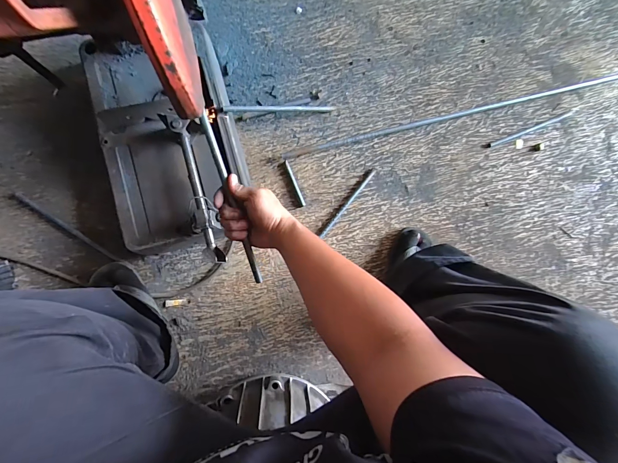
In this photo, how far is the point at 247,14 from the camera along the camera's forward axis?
2.420 ft

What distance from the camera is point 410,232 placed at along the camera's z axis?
2.292 feet

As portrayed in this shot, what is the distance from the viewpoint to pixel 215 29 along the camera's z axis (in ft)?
2.364

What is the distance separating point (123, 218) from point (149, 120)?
19.7 cm

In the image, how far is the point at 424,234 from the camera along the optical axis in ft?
2.355

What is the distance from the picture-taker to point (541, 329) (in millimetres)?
259

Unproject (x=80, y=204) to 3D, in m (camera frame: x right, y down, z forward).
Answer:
(-0.476, -0.056, 0.646)

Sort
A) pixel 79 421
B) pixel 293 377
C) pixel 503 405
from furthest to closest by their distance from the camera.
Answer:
1. pixel 293 377
2. pixel 79 421
3. pixel 503 405

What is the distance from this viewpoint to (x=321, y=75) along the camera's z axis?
0.737 meters

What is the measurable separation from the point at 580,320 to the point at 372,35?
0.755 metres

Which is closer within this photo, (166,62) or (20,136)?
(166,62)

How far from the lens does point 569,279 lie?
0.744 meters

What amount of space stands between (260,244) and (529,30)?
911 millimetres

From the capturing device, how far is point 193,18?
2.009ft

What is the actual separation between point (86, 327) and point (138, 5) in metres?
0.293

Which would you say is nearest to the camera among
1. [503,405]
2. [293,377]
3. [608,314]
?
[503,405]

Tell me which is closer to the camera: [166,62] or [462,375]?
[462,375]

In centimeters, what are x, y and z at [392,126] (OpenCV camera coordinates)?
(20.1, -25.1, 74.5)

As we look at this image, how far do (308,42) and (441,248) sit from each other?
574 millimetres

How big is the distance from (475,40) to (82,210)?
3.312 feet

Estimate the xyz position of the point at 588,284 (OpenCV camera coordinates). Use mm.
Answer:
(678, 130, 752)

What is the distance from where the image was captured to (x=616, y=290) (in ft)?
2.473
